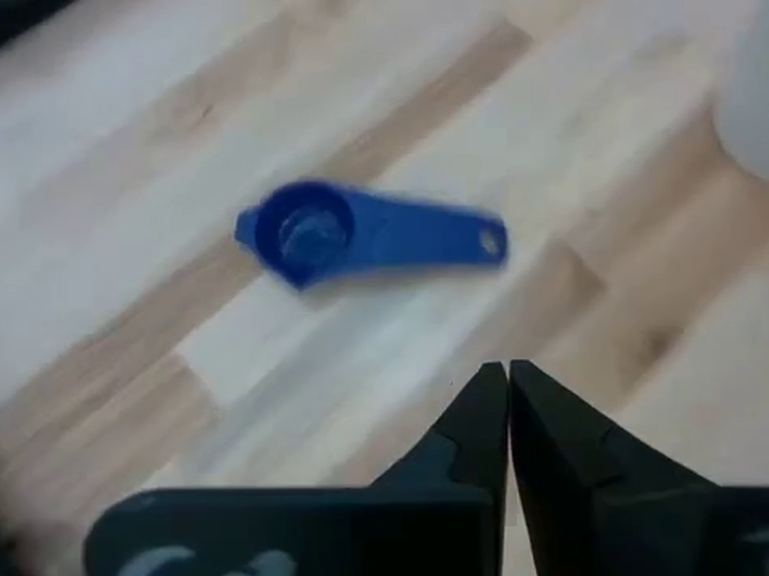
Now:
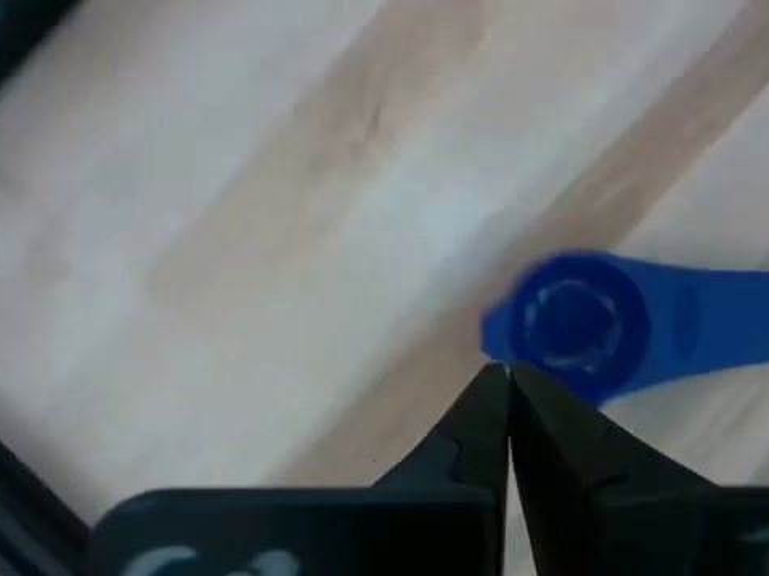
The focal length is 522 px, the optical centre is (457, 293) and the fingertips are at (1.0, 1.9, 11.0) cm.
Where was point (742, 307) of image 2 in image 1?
[423, 225]
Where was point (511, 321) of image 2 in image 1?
[258, 222]
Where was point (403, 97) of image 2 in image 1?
[231, 97]
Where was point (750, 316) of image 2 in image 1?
[429, 232]
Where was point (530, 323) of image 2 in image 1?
[281, 231]
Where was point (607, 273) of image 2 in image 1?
[331, 197]
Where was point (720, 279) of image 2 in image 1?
[410, 210]
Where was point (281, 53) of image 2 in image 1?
[153, 68]
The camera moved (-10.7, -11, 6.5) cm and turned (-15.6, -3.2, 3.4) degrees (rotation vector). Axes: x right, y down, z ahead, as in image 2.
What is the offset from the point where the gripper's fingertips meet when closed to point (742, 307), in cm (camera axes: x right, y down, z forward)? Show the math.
Match in image 1: (423, 225)
Lens distortion: small
With the camera's turn undone = (423, 225) rotated by (15.6, 3.2, -3.4) degrees = (442, 73)
Parallax in x = 442 - 742 = -300 px
Pixels from centre = 442 - 457 = -15 px
Depth = (focal length * move right - pixels from centre * move ahead) / parallax = (522 * (-10.7) - (-15) * 6.5) / (-300) = (-5585.4 - (-97.5)) / (-300) = -5487.9 / (-300) = 18.3 cm
Right of the camera = (x - centre x) * depth / focal length = (742 - 457) * 18.3 / 522 = 10.0 cm
Down from the camera = (y - centre y) * depth / focal length = (307 - 293) * 18.3 / 522 = 0.5 cm
From the fingertips = (right, down, depth) - fingertips = (10.0, 0.5, 18.3) - (1.0, 1.9, 11.0) = (9.0, -1.4, 7.3) cm
Would the fingertips close on that exact spot? no
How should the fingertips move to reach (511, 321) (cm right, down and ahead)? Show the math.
Match in image 1: (258, 222)
Lens distortion: small
With the camera's turn undone = (258, 222) rotated by (15.6, 3.2, -3.4) degrees = (269, 83)
Parallax in x = 269 - 511 = -242 px
Pixels from centre = 269 - 457 = -188 px
Depth = (focal length * move right - pixels from centre * move ahead) / parallax = (522 * (-10.7) - (-188) * 6.5) / (-242) = (-5585.4 - (-1222)) / (-242) = -4363.4 / (-242) = 18.0 cm
Right of the camera = (x - centre x) * depth / focal length = (511 - 457) * 18.0 / 522 = 1.9 cm
Down from the camera = (y - centre y) * depth / focal length = (321 - 293) * 18.0 / 522 = 1.0 cm
From the fingertips = (right, down, depth) - fingertips = (1.9, 1.0, 18.0) - (1.0, 1.9, 11.0) = (0.9, -0.9, 7.0) cm
Would the fingertips close on that exact spot? no
